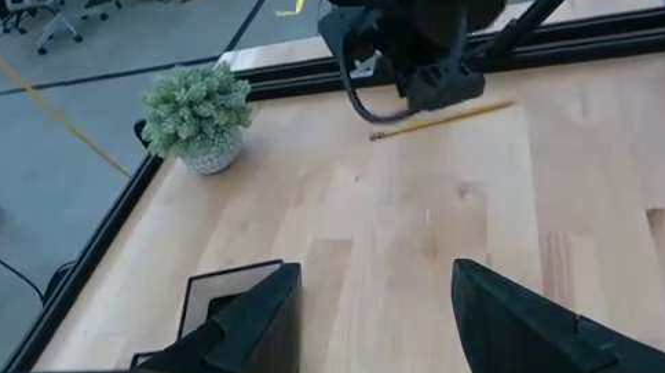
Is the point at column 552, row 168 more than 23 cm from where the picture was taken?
yes
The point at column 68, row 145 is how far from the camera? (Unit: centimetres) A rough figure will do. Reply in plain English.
The point at column 68, row 145 sits 283 cm from the camera.
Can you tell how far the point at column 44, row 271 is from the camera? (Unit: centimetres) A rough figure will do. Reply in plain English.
The point at column 44, row 271 sits 203 cm from the camera.
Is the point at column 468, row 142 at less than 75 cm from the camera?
yes
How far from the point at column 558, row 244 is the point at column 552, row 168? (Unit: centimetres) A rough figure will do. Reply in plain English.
The point at column 552, row 168 and the point at column 558, row 244 are 10 cm apart.
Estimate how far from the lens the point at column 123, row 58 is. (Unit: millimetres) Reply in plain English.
Along the camera's viewing axis, the point at column 123, row 58 is 3587 mm out.
